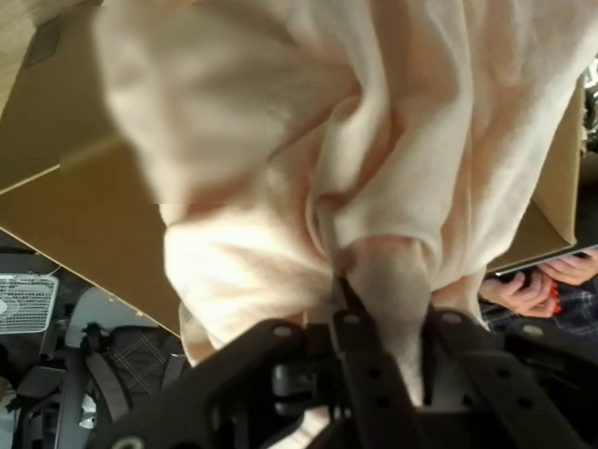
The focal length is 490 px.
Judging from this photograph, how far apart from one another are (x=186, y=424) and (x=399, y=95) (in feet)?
0.376

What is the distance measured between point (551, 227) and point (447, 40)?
0.463 meters

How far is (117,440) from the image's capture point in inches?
3.29

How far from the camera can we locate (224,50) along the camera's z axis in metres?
0.157

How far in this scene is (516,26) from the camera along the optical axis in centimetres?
16.0

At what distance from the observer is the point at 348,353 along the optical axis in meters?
0.105

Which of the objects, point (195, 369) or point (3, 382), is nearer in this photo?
point (195, 369)

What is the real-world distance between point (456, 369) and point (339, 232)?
0.054 meters

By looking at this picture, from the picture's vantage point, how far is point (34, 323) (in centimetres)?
225.0

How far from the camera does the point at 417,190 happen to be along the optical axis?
14.4 cm

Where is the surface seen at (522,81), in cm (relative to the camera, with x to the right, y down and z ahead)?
(7.2, -4.6, 16.0)

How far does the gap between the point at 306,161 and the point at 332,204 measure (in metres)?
0.017

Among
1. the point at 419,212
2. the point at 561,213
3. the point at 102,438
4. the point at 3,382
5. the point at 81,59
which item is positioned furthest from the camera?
the point at 3,382

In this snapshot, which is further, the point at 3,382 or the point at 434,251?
the point at 3,382

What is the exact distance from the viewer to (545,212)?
0.547 m

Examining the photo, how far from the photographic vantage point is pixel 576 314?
3.810ft

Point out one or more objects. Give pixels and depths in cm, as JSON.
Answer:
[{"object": "peach garment", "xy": [389, 123], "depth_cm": 15.3}]

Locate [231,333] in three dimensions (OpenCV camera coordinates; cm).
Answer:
(-2.2, 3.7, 16.1)
